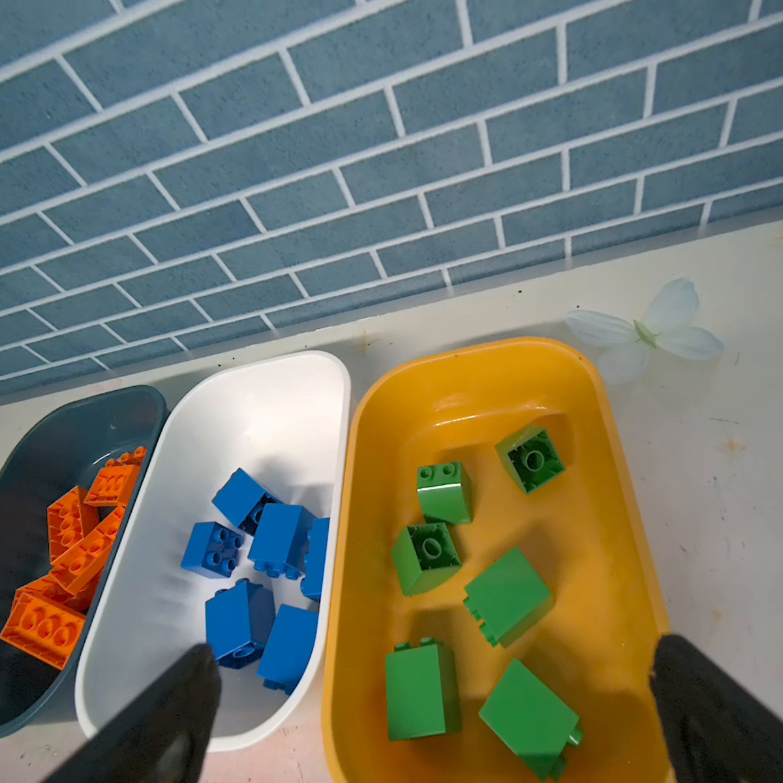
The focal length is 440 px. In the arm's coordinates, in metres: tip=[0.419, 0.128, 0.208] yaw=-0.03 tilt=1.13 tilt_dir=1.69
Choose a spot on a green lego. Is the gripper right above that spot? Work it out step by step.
Green lego: pixel (422, 689)
Spot straight below the gripper: (522, 716)
Gap right in the image ≈ -0.051 m
Gap up in the image ≈ 0.012 m
Image right, in the arm's axes = (cos(yaw), sin(yaw)) = (cos(-0.03), sin(-0.03)) = (1.000, -0.030)
Image up, in the arm's axes = (-sin(yaw), cos(yaw)) = (0.030, 1.000)
Move = gap right × image right + gap up × image up = -0.051 × (1.000, -0.030) + 0.012 × (0.030, 1.000) = (-0.051, 0.014) m
Goal = tip + move = (0.419, 0.128) + (-0.051, 0.014) = (0.368, 0.142) m
Length of the move = √((-0.051)² + 0.014²) = 0.053 m
Lined up (within 0.02 m)? 0.053 ≥ 0.02, so no
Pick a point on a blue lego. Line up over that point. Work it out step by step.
Blue lego: pixel (287, 654)
Spot straight below the gripper: (522, 716)
Gap right in the image ≈ -0.137 m
Gap up in the image ≈ 0.033 m
Image right, in the arm's axes = (cos(yaw), sin(yaw)) = (cos(-0.03), sin(-0.03)) = (1.000, -0.030)
Image up, in the arm's axes = (-sin(yaw), cos(yaw)) = (0.030, 1.000)
Move = gap right × image right + gap up × image up = -0.137 × (1.000, -0.030) + 0.033 × (0.030, 1.000) = (-0.136, 0.037) m
Goal = tip + move = (0.419, 0.128) + (-0.136, 0.037) = (0.283, 0.165) m
Length of the move = √((-0.136)² + 0.037²) = 0.141 m
Lined up to begin with (within 0.02 m)? 0.141 ≥ 0.02, so no
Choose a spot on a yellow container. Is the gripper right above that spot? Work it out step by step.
Yellow container: pixel (452, 400)
Spot straight below the gripper: (522, 716)
Gap right in the image ≈ -0.030 m
Gap up in the image ≈ 0.193 m
Image right, in the arm's axes = (cos(yaw), sin(yaw)) = (cos(-0.03), sin(-0.03)) = (1.000, -0.030)
Image up, in the arm's axes = (-sin(yaw), cos(yaw)) = (0.030, 1.000)
Move = gap right × image right + gap up × image up = -0.030 × (1.000, -0.030) + 0.193 × (0.030, 1.000) = (-0.024, 0.194) m
Goal = tip + move = (0.419, 0.128) + (-0.024, 0.194) = (0.395, 0.322) m
Length of the move = √((-0.024)² + 0.194²) = 0.195 m
Lined up (within 0.02 m)? 0.195 ≥ 0.02, so no
